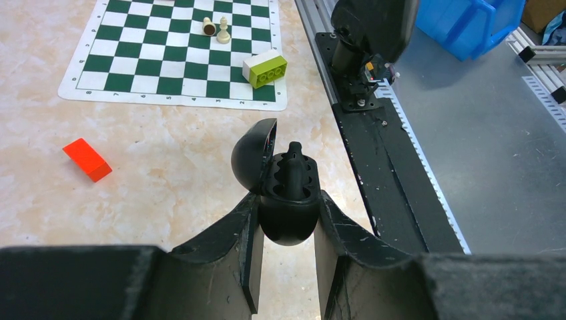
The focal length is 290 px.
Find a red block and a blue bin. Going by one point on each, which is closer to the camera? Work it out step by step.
Red block: at (79, 151), depth ~ 34.8 cm
Blue bin: at (468, 25), depth ~ 56.5 cm
Depths: 34.8 < 56.5
Closer: red block
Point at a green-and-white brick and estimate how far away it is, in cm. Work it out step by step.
Location: (264, 68)
Opposite edges: (244, 77), (284, 59)
Size in pixels = sqrt((284 - 244)**2 + (77 - 59)**2) = 44 px
True size ~ 7.4 cm
Depth = focal length * true size / size in pixels = 290 * 7.4 / 44 = 48.8 cm
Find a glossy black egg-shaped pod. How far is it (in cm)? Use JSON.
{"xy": [252, 153], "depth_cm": 12.3}
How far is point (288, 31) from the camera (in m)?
0.575
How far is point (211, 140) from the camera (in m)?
0.420
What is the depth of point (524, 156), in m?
0.512
